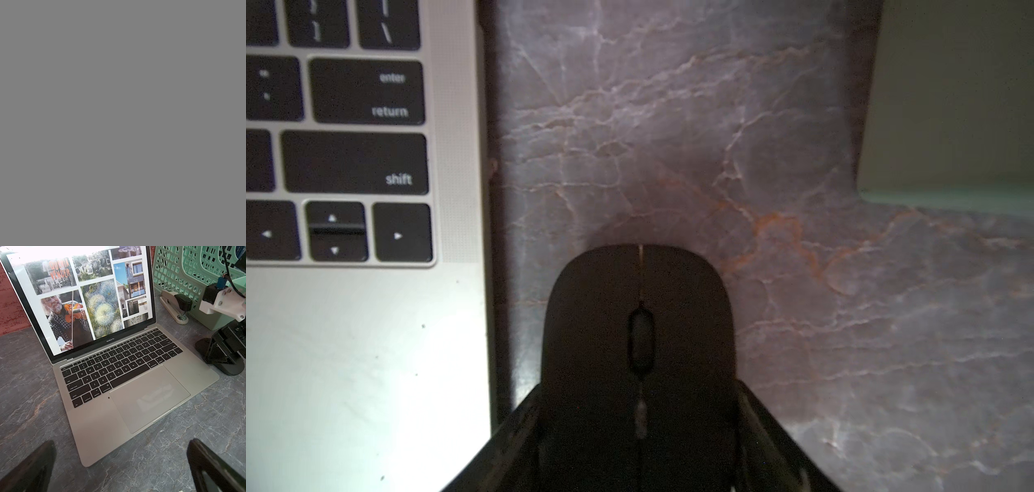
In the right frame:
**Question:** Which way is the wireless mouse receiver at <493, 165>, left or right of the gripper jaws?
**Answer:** Left.

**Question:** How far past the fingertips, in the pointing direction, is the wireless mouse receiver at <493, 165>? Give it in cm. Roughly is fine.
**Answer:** 3 cm.

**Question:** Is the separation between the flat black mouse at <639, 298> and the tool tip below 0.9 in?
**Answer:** No.

